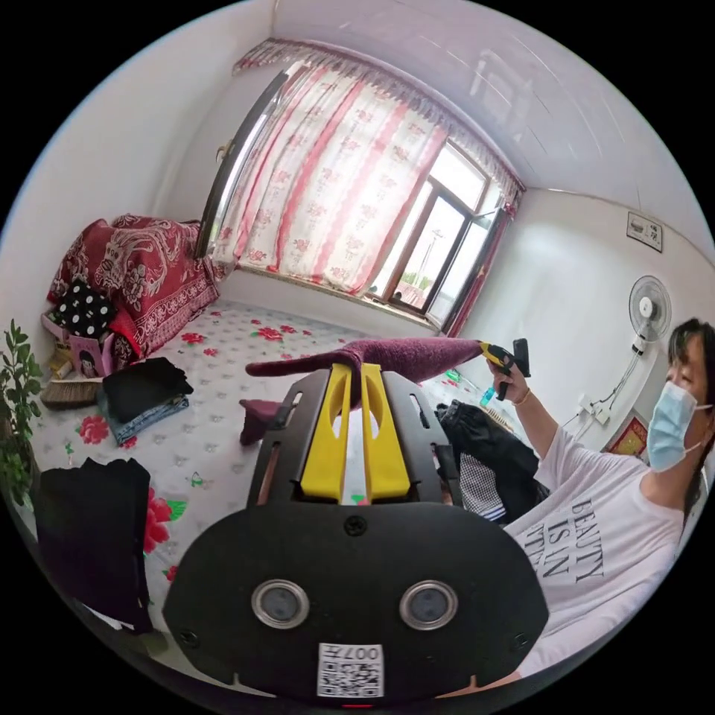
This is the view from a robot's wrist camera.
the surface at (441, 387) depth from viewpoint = 1.77 metres
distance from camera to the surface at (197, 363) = 0.81 metres
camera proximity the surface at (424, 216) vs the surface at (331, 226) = The surface at (331, 226)
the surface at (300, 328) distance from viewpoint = 1.58 metres
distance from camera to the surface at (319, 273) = 1.58 metres
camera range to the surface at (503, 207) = 1.40 metres
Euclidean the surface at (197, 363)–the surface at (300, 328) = 0.87 metres
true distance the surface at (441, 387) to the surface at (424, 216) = 1.69 metres
